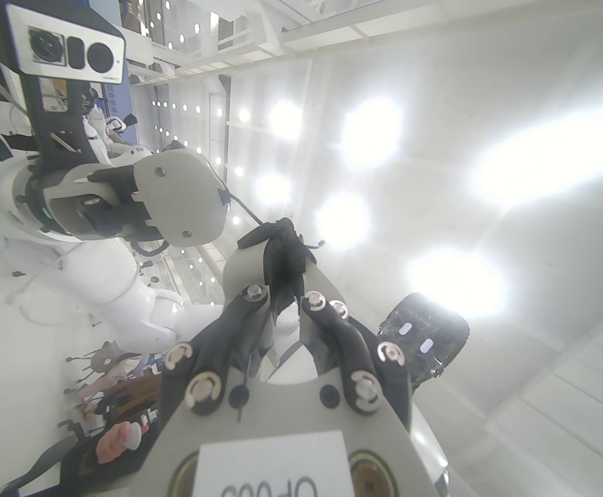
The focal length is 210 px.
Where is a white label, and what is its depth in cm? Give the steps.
Position in the image: (308, 465)
Endpoints: (198, 464), (347, 464)
Size in pixels = 347 − 198 = 149 px
Actual size ≈ 3.6 cm
Depth = focal length × actual size / size in pixels = 210 × 3.6 / 149 = 5.1 cm
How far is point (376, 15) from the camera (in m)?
2.702
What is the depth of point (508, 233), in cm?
271.6
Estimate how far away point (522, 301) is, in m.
2.818
